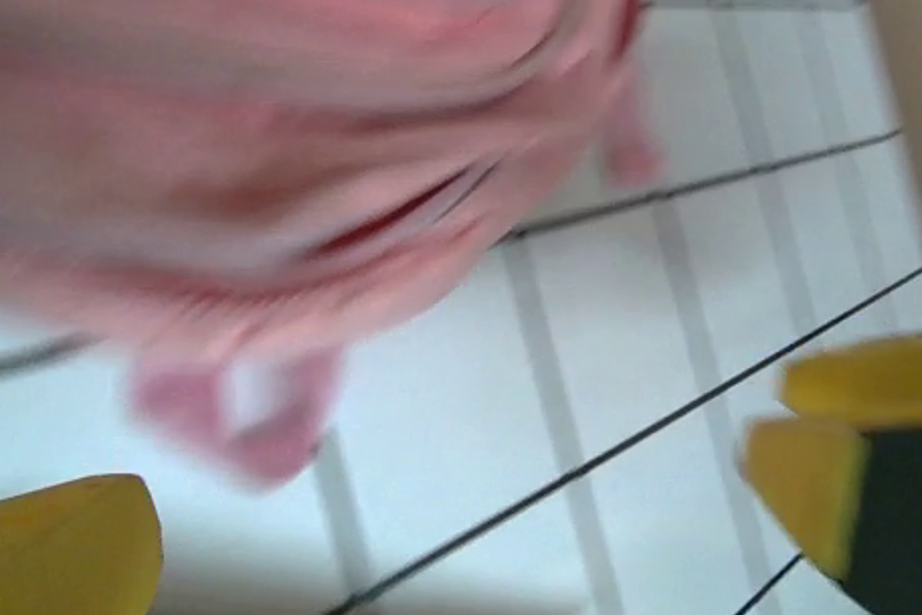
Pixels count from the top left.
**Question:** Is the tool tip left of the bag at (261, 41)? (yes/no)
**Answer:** No.

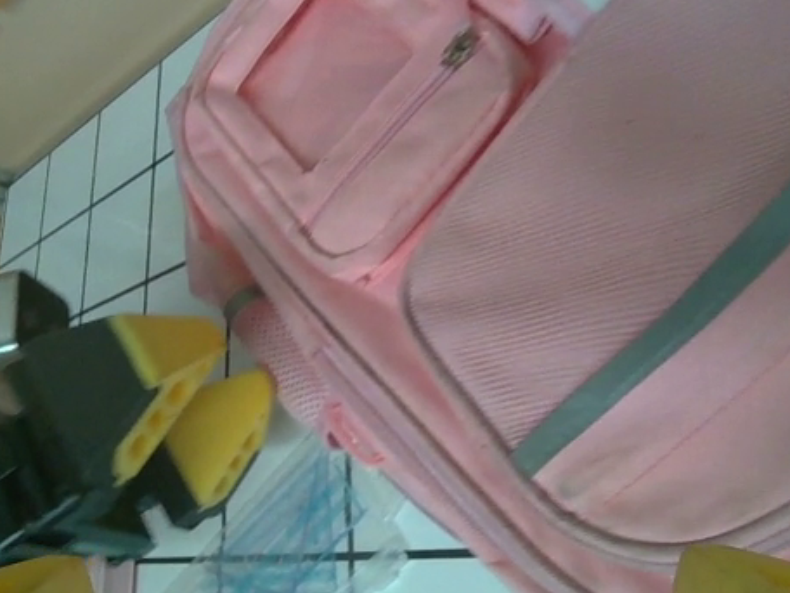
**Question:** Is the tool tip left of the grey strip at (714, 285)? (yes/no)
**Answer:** Yes.

